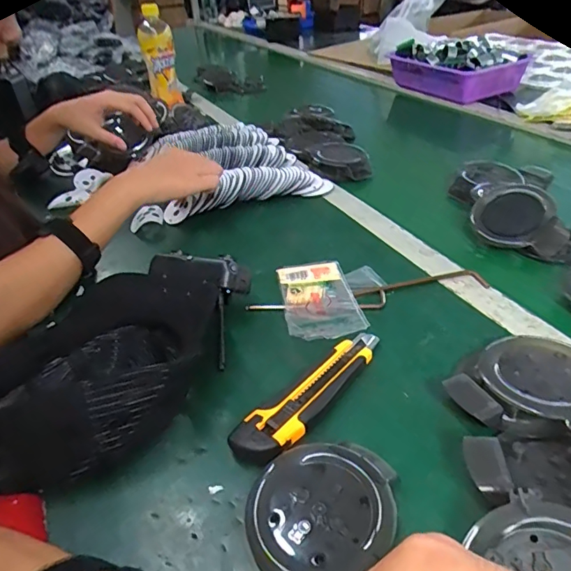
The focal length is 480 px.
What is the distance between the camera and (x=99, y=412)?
330 mm

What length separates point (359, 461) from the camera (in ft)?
1.043

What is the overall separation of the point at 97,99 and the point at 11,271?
33.9 centimetres

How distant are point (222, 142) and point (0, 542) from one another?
60.7cm

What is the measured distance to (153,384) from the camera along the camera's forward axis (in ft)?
1.107

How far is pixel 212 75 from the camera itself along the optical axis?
1.195m

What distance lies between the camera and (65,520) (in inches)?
12.51

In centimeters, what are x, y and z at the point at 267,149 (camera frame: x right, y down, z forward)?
(-2.8, -20.8, 72.9)

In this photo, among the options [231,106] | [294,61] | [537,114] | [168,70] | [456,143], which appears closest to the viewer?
[537,114]

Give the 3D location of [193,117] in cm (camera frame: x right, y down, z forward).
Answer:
(-17.1, -31.3, 89.4)

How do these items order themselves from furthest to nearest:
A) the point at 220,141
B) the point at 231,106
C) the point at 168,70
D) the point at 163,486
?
the point at 231,106 → the point at 168,70 → the point at 220,141 → the point at 163,486

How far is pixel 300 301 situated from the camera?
47.4 centimetres

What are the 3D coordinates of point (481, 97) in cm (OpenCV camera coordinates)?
(39.4, -37.8, 96.2)

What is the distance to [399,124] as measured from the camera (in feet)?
3.783

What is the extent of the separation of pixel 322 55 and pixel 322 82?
0.988ft

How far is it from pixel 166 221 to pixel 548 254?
465 millimetres

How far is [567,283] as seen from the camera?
18.60 inches

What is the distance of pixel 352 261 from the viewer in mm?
547

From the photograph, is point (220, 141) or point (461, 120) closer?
point (220, 141)

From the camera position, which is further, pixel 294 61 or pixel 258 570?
pixel 294 61

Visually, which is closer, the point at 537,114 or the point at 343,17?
the point at 537,114

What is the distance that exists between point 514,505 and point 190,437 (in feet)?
0.717

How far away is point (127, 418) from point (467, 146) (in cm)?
96.9
